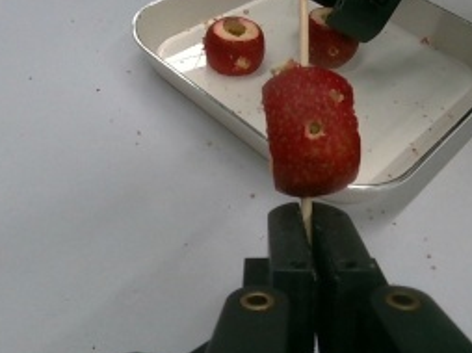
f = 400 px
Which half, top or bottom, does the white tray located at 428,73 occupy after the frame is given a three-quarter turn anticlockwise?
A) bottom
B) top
A

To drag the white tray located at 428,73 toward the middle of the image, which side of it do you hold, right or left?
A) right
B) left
B

